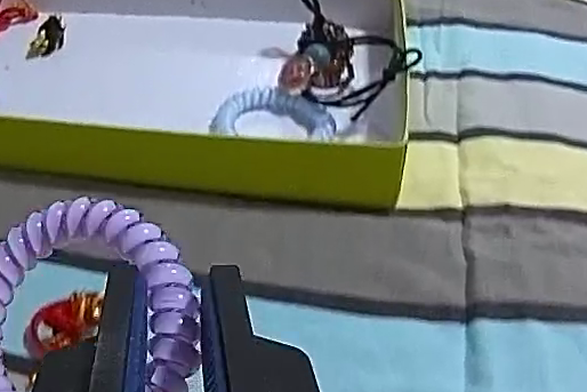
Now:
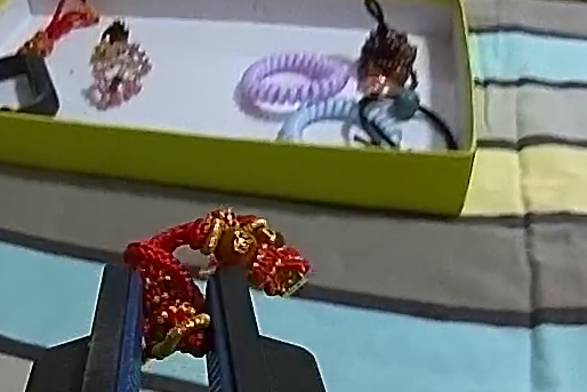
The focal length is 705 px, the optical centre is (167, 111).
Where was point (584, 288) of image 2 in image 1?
[522, 282]
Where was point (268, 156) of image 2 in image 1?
[199, 148]
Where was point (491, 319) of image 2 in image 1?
[424, 314]
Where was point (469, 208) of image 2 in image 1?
[404, 201]
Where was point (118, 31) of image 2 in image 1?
[53, 26]
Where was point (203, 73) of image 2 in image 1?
[138, 67]
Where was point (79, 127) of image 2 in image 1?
[10, 121]
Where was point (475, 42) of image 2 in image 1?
[416, 35]
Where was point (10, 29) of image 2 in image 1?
out of view
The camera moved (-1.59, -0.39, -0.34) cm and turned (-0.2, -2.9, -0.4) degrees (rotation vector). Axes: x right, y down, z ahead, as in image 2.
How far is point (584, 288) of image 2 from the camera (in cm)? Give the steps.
Match in image 1: (522, 282)
Lens distortion: too large to triangulate
Depth by eye ~ 23.0 cm
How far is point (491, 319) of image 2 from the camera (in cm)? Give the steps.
Match in image 1: (424, 314)
Lens distortion: too large to triangulate
Depth by eye ~ 23.3 cm
